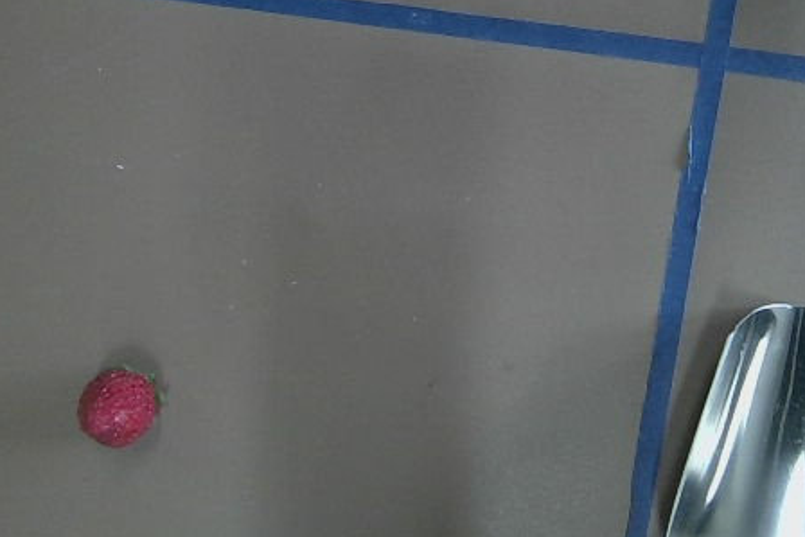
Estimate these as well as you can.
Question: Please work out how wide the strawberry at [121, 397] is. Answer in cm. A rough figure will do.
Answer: 3

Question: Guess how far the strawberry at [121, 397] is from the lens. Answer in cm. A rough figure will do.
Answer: 34

